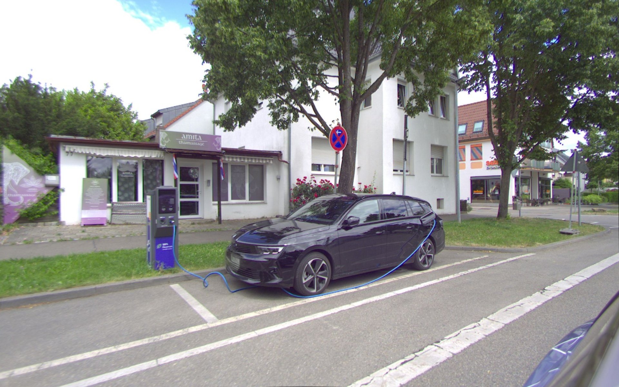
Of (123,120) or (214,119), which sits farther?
(123,120)

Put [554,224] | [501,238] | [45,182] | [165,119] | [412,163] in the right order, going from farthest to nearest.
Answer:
1. [165,119]
2. [412,163]
3. [554,224]
4. [45,182]
5. [501,238]

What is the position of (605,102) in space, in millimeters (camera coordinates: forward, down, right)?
(13903, -3657, 13054)

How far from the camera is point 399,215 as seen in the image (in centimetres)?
589

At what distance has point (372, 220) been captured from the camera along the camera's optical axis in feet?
17.8

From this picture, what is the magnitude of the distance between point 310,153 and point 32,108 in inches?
517

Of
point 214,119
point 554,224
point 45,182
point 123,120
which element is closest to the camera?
point 214,119

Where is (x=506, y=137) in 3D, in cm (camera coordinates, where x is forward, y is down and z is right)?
(1722, -269, 1081)

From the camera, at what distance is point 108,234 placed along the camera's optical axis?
874cm

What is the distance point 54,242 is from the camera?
750 centimetres

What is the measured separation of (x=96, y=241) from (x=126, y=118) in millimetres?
14391

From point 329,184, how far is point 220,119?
21.0ft

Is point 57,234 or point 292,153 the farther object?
point 292,153

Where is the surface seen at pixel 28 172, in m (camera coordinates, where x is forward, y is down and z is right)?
(9.64, -0.50, -8.34)

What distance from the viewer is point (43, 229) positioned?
900cm

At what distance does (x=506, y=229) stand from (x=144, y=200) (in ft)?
43.5

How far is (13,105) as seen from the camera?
13.8 m

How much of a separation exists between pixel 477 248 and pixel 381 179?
737cm

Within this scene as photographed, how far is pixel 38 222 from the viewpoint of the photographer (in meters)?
9.72

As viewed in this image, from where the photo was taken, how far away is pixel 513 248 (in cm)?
811

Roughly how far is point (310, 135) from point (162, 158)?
646 cm

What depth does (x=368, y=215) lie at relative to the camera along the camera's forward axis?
6464 millimetres
